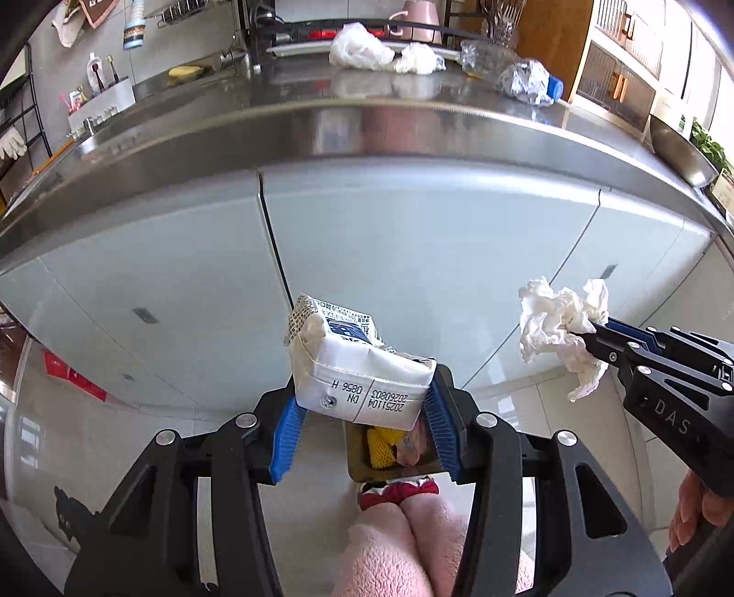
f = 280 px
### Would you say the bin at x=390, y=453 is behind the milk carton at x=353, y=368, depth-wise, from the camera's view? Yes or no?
yes

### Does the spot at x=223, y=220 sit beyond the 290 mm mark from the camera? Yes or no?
no

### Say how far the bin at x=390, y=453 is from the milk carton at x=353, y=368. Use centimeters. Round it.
approx. 55 cm

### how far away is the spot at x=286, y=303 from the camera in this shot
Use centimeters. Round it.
approx. 32 cm

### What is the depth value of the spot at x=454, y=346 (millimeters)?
approx. 484 mm

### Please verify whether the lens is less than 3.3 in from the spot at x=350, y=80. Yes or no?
no

